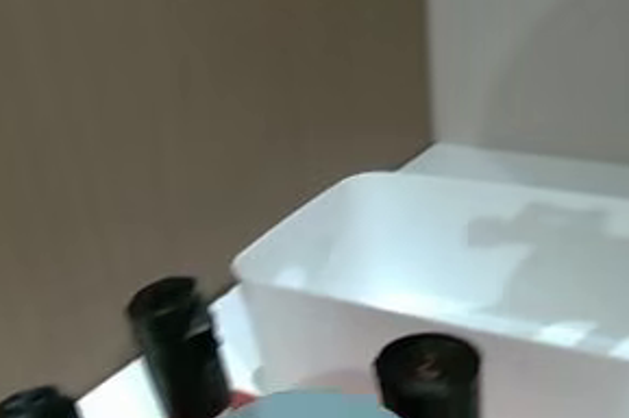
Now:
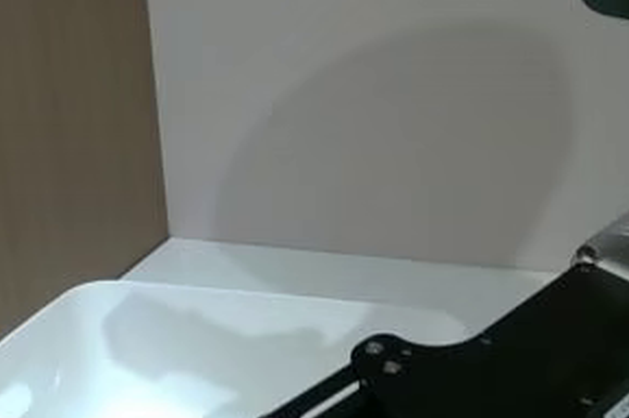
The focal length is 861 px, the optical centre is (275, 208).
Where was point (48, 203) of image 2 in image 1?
[327, 100]
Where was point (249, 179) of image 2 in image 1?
[522, 82]
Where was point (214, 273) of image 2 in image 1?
[483, 174]
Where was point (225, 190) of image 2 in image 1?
[497, 93]
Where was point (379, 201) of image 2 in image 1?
out of view
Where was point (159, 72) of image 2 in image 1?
out of view
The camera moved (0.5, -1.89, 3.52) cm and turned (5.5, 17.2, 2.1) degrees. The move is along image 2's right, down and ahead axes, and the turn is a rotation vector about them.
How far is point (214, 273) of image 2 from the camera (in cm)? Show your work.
Same point in image 1: (483, 174)
Lens distortion: small
Corrected for the turn = (483, 174) rotated by (-5.5, -17.2, -2.1) degrees = (221, 254)
Parallax in y = 254 - 273 = -19 px
Pixels from centre = 254 - 208 = 46 px
Depth = (focal length * move down - pixels from centre * move ahead) / parallax = (861 * (-1.89) - 46 * 3.52) / (-19) = (-1627.29 - 161.92) / (-19) = -1789.21 / (-19) = 94.2 cm
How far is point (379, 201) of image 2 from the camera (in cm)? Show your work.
Same point in image 1: out of view, so can't triangulate
Depth by eye: about 93.1 cm
